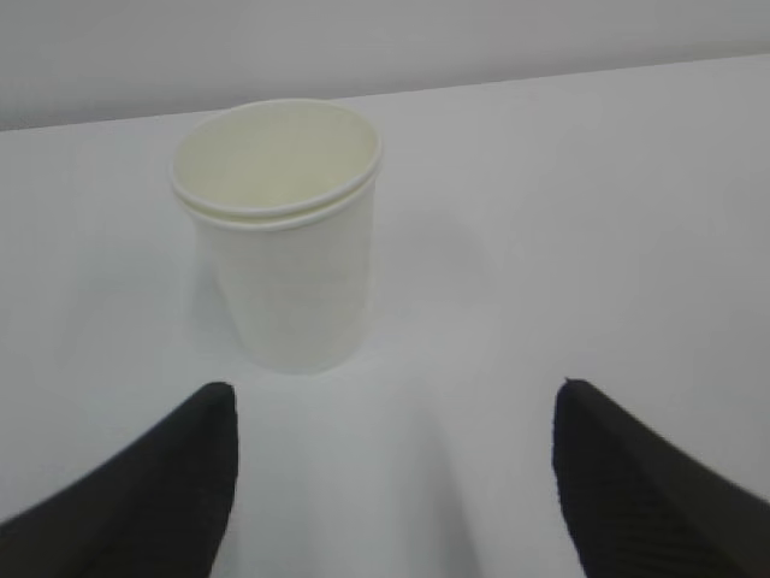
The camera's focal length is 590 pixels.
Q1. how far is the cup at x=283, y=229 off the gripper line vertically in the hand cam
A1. Up: 0.019 m.

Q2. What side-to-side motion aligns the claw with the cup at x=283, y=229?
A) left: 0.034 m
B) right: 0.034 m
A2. A) left: 0.034 m

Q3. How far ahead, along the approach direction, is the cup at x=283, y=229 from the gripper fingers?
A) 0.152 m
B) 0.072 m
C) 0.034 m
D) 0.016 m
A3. B) 0.072 m

